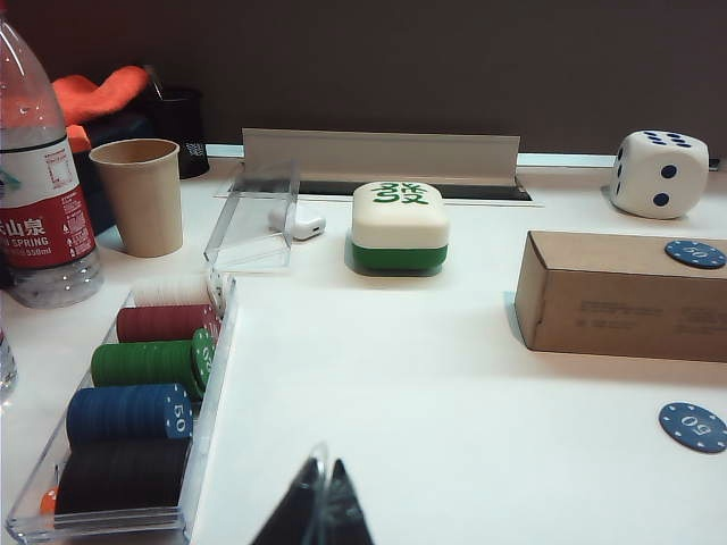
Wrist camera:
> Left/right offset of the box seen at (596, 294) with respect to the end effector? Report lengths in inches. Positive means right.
6.2
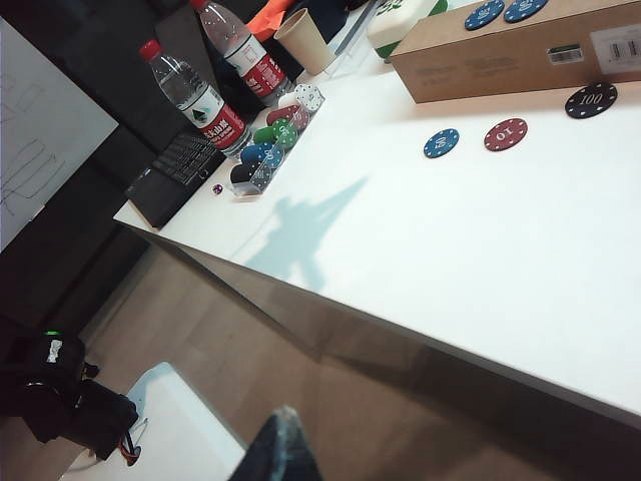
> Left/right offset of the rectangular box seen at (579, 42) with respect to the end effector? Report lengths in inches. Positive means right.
8.0
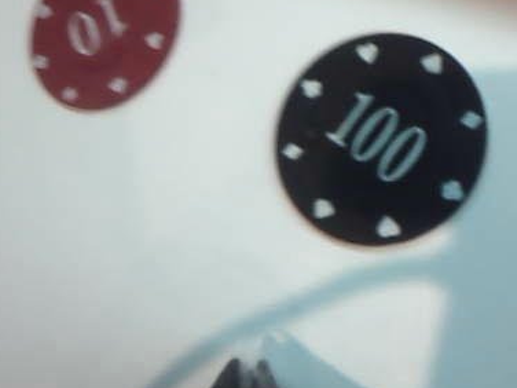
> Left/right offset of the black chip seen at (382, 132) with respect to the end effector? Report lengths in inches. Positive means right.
0.9
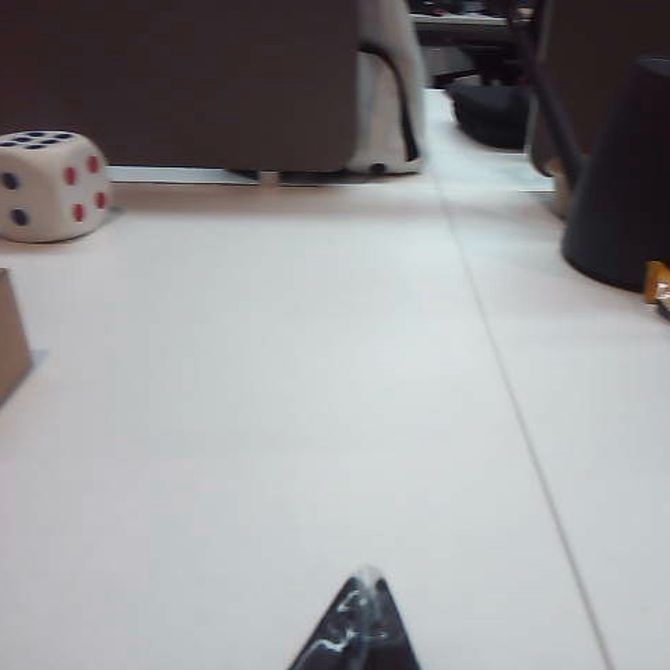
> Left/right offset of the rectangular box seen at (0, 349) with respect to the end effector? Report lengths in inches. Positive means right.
-9.3
